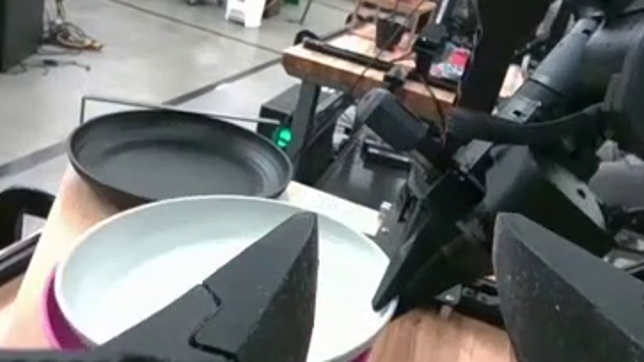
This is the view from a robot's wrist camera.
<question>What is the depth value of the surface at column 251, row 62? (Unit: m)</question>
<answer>4.562 m</answer>
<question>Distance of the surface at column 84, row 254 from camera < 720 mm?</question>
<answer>Yep</answer>
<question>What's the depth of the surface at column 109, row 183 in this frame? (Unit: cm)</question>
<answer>46.9 cm</answer>
